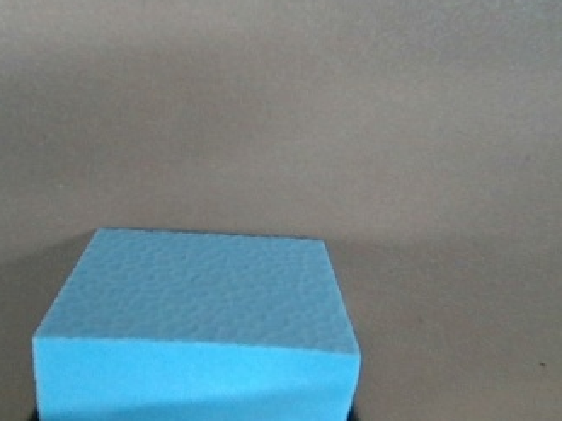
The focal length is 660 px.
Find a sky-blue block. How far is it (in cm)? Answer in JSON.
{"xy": [196, 351], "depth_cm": 12.1}
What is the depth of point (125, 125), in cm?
16.9
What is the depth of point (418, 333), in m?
0.185
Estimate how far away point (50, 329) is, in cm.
12.3
